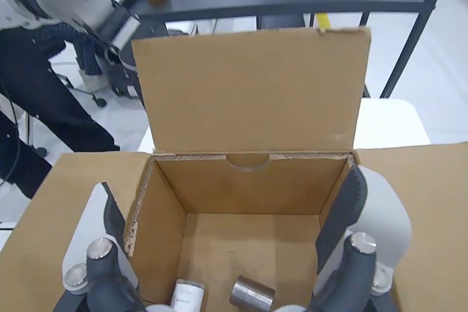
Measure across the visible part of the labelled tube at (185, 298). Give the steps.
Actual size ~ 3.8 cm
Opposite edges: (172, 296), (202, 302)
Apparent size = sqrt((202 - 172)**2 + (302 - 296)**2) = 31 px
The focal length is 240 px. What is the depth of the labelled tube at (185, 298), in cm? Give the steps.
Depth = focal length * actual size / apparent size = 240 * 3.8 / 31 = 29.4 cm
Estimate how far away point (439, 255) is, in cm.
17.5
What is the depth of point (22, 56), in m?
0.627
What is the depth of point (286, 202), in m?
0.335
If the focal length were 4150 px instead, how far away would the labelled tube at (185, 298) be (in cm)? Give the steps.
Depth = focal length * actual size / apparent size = 4150 * 3.8 / 31 = 508.7 cm
